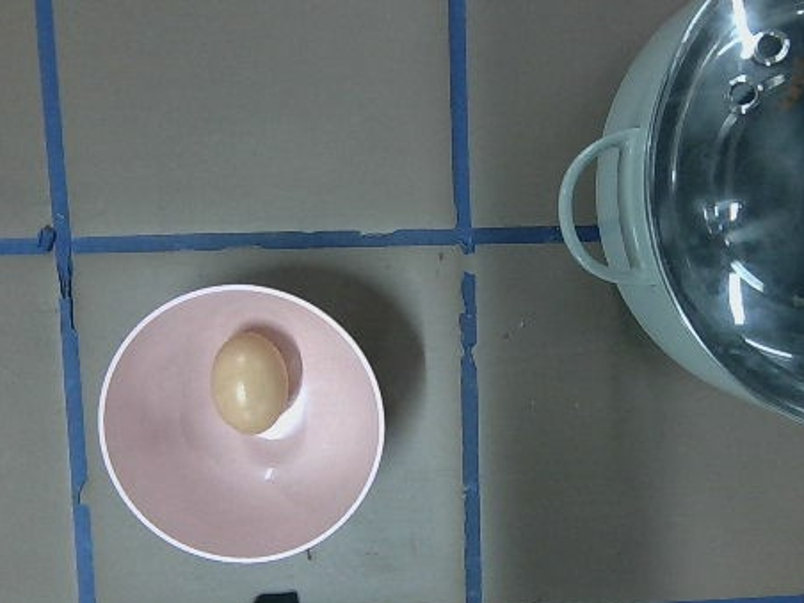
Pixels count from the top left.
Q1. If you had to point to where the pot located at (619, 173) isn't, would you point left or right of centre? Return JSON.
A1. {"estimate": "left"}

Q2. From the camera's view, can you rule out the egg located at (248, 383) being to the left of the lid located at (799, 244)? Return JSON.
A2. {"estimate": "no"}

